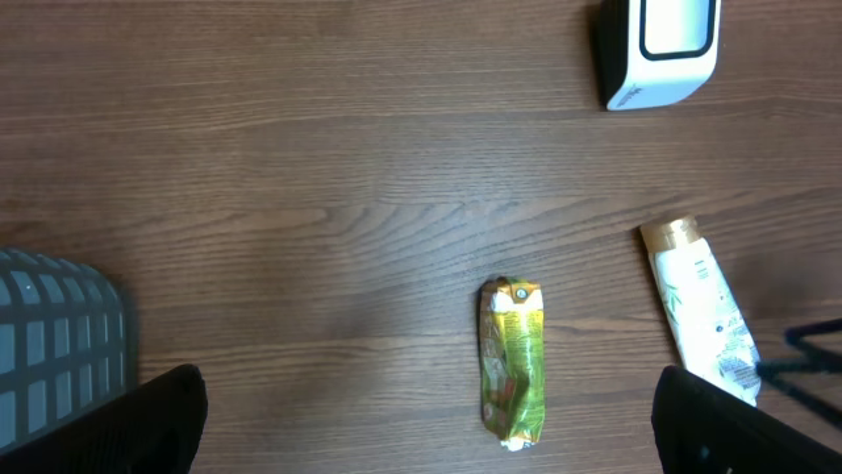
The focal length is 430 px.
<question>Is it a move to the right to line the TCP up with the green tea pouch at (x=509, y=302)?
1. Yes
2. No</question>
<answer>1</answer>
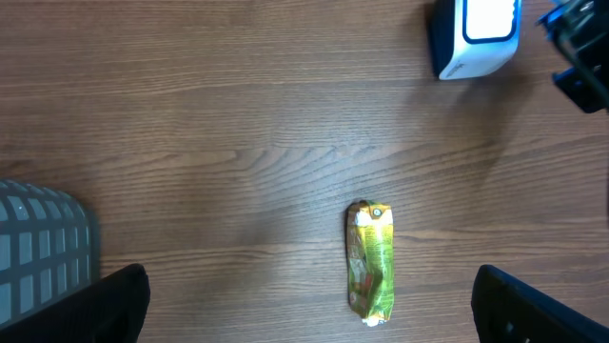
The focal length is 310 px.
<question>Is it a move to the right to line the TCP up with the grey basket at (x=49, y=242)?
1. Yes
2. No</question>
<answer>2</answer>
